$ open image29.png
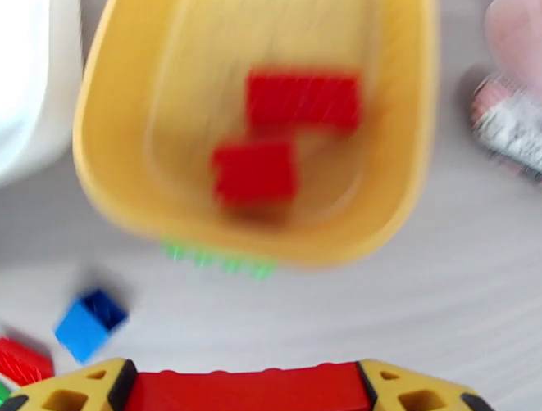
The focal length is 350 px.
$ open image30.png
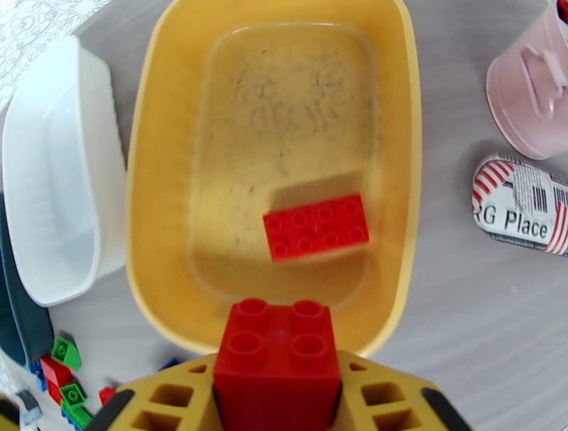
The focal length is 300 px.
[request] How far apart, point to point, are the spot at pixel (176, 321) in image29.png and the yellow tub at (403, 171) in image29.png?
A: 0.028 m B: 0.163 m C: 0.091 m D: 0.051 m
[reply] B
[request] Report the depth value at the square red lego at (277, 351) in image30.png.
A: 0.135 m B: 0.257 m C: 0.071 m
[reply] C
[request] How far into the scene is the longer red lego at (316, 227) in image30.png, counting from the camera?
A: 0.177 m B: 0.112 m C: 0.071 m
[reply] A
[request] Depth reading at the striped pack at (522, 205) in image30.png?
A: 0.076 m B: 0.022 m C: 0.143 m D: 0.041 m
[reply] C
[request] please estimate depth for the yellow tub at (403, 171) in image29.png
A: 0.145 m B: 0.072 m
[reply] A
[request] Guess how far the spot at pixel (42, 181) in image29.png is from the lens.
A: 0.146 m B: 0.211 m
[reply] B
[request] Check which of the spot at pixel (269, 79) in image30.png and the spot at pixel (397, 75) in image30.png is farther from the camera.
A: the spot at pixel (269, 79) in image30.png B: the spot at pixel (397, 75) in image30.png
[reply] A
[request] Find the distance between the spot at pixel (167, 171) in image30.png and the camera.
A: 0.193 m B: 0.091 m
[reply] A
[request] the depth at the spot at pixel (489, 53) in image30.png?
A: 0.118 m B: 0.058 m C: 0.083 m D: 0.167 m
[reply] D
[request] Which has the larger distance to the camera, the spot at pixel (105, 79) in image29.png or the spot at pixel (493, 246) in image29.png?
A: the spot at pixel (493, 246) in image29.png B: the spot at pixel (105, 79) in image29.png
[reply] A
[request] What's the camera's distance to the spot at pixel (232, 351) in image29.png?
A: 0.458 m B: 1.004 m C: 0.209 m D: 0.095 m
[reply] C
